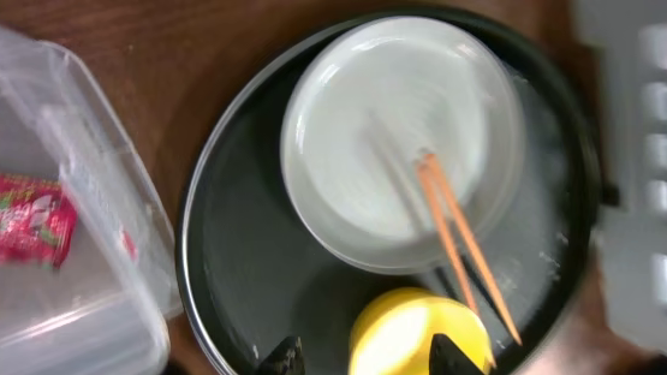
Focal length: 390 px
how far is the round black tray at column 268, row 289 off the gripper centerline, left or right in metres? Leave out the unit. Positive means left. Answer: 0.080
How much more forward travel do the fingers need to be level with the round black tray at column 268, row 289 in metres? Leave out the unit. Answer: 0.182
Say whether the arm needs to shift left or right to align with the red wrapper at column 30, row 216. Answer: left
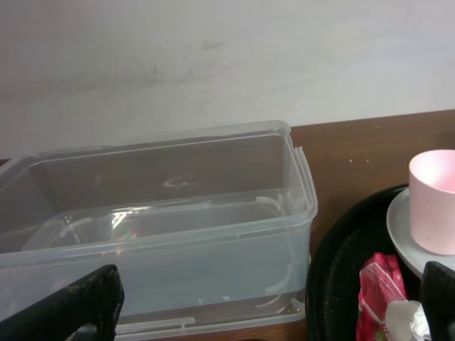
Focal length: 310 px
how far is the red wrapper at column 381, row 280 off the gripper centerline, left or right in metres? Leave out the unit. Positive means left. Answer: -0.095
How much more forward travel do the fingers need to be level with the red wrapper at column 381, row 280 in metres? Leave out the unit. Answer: 0.127
